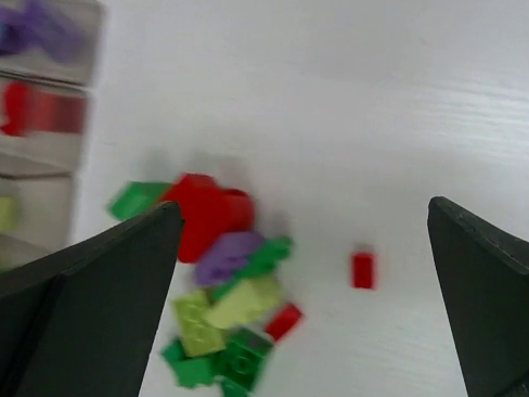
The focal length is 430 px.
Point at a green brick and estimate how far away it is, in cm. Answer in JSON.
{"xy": [137, 197], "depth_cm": 31.7}
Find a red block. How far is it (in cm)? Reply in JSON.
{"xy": [286, 320], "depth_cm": 31.9}
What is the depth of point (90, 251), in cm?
9.8
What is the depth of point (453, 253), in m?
0.121
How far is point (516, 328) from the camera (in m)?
0.083
